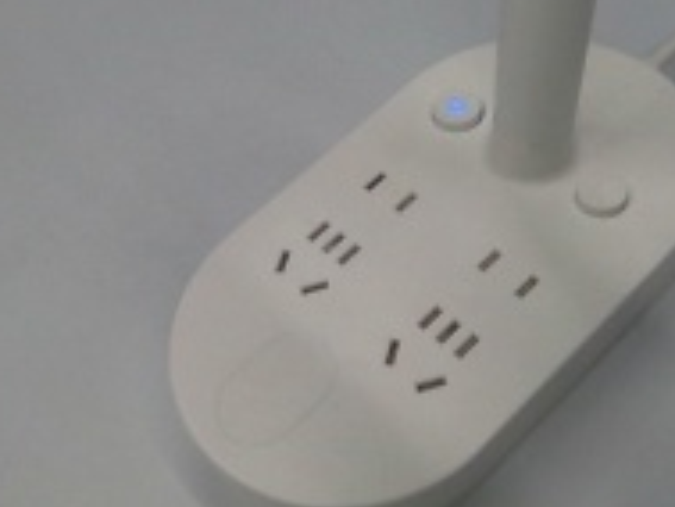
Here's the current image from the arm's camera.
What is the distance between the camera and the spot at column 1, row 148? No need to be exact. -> 0.32 m
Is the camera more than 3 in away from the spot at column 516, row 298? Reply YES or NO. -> YES
